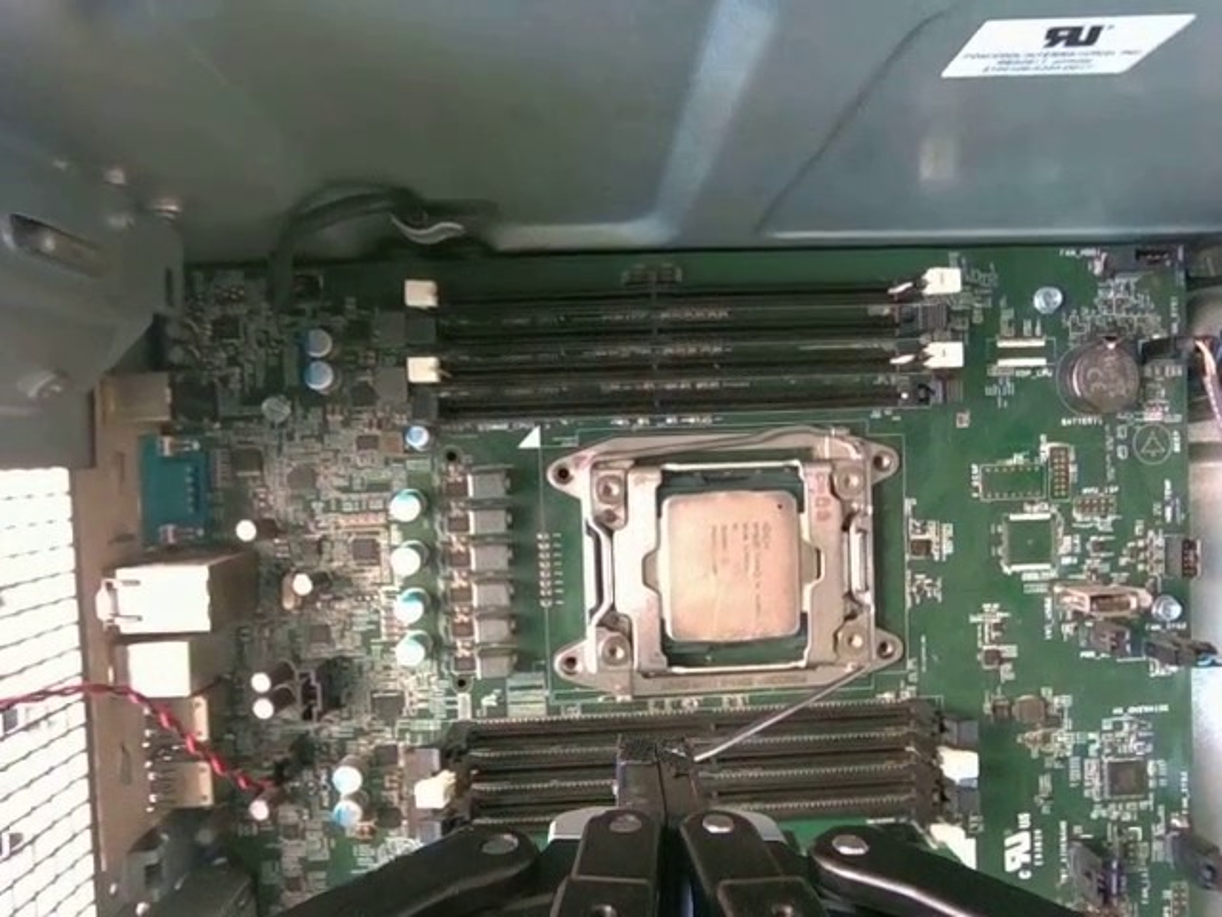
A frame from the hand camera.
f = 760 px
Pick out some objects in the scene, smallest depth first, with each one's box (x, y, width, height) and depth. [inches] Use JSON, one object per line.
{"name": "black cable", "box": [269, 189, 157, 120], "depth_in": 6.8}
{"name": "red wire", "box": [0, 682, 273, 109], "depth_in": 7.8}
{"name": "metal CPU socket", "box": [659, 491, 143, 153], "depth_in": 8.5}
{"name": "black RAM slot", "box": [433, 378, 510, 44], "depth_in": 8.5}
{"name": "black RAM slot", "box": [441, 283, 481, 40], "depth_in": 8.5}
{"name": "green motherboard", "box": [141, 248, 1058, 669], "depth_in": 8.5}
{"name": "black RAM slot", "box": [435, 309, 487, 39], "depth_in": 8.5}
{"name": "black RAM slot", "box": [428, 321, 494, 42], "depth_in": 8.6}
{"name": "black RAM slot", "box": [472, 791, 467, 40], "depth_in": 8.7}
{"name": "black RAM slot", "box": [445, 699, 494, 50], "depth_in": 8.8}

